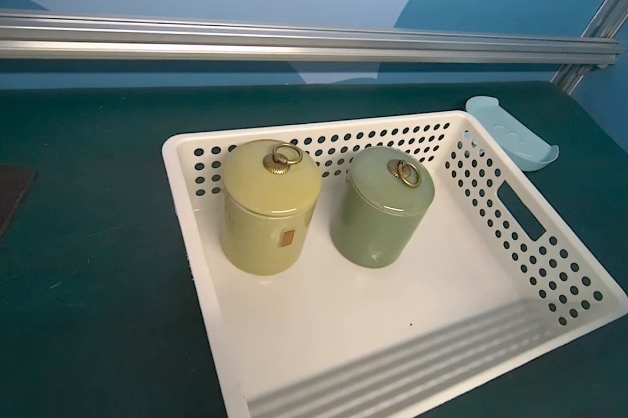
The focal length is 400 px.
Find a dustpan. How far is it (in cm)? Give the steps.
Location: (521, 143)
Opposite edges: (466, 101), (547, 164)
Span in pixels = √((547 - 466)² + (164 - 101)²) = 103 px
Actual span ≈ 14.5 cm
Depth = focal length · actual span / span in pixels = 400 · 14.5 / 103 = 56.3 cm
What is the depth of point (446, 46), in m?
0.56
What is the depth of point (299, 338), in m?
0.33
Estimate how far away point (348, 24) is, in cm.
54.0
